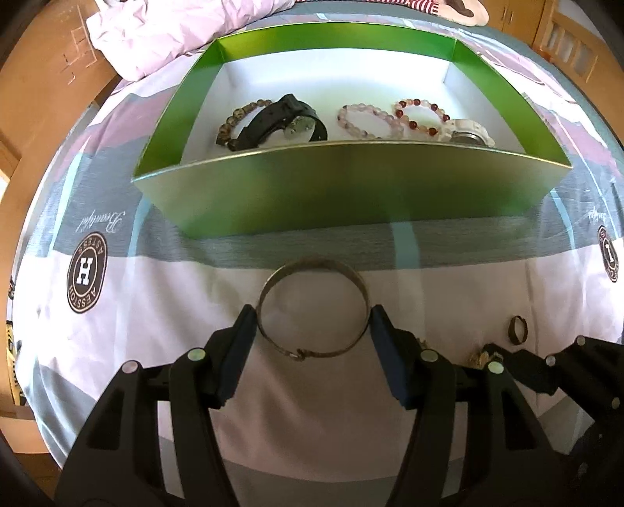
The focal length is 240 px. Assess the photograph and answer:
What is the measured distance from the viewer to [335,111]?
0.649 feet

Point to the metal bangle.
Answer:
(312, 307)

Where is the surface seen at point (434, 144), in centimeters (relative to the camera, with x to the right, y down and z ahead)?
(5.2, -4.4, 8.5)

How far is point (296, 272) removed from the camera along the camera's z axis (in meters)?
0.144

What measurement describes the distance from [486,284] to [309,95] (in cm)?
23.3

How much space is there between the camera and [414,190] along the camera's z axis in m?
0.117

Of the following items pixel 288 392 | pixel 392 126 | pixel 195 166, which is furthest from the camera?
pixel 392 126

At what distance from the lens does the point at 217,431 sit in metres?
0.106

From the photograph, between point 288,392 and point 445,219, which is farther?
point 445,219

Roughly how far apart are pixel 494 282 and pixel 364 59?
0.255 meters

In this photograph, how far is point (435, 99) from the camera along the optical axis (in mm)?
208

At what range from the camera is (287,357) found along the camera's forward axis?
0.408ft

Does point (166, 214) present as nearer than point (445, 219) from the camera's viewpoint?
Yes

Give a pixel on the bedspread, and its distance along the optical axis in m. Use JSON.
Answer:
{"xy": [155, 332], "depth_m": 0.131}

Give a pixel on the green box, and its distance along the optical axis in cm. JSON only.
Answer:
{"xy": [351, 187], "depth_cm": 11.4}

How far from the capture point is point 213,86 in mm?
177

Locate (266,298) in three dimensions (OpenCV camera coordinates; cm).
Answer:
(-2.7, 3.0, 13.8)

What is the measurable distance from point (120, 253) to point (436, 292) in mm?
242

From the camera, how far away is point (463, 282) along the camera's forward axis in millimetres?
133

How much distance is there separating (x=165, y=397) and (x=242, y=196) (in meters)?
0.097
